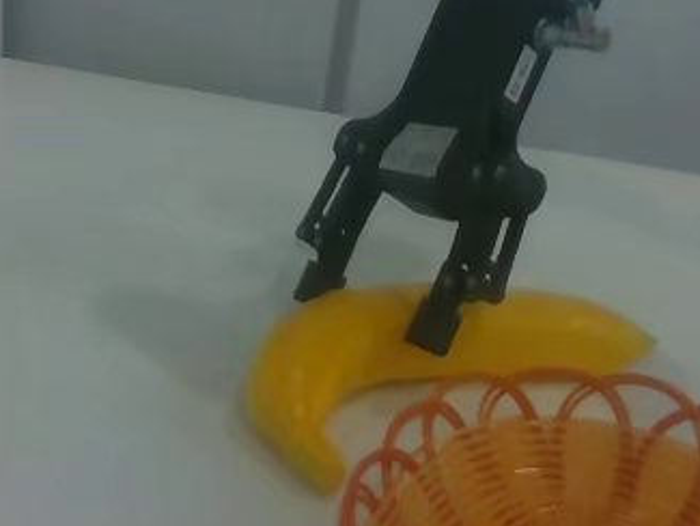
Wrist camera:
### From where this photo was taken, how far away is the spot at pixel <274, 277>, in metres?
About 0.606 m.

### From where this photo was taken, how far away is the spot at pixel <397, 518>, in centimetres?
About 37.7 cm.

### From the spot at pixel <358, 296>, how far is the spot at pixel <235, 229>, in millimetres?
About 155 mm.

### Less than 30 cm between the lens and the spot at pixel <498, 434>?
Nope.

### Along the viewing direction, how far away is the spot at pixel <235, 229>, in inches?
About 25.8 in.

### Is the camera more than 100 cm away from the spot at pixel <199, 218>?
Nope.

